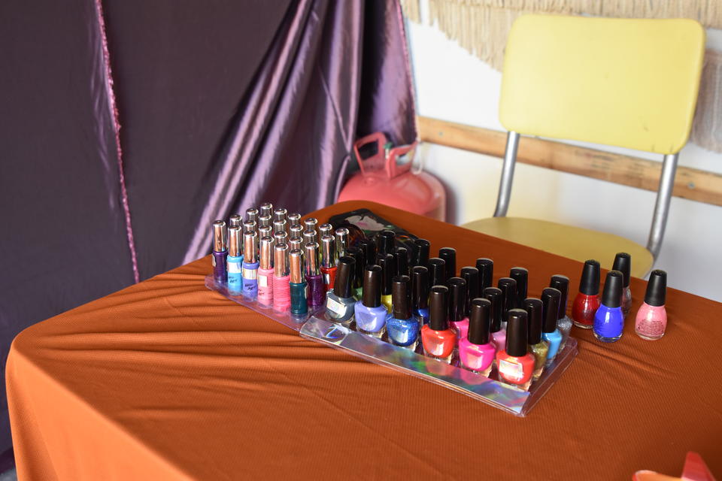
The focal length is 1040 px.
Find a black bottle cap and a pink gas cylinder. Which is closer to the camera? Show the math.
Black bottle cap: at (516, 333), depth ≈ 95.4 cm
Pink gas cylinder: at (393, 179), depth ≈ 198.2 cm
Depths: 95.4 < 198.2
Answer: black bottle cap
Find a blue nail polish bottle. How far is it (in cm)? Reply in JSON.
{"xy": [401, 316], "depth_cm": 102.1}
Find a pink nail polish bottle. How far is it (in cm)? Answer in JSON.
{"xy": [653, 308], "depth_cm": 104.7}
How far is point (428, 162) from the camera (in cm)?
214.1
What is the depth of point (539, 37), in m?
1.622
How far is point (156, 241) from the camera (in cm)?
175.1
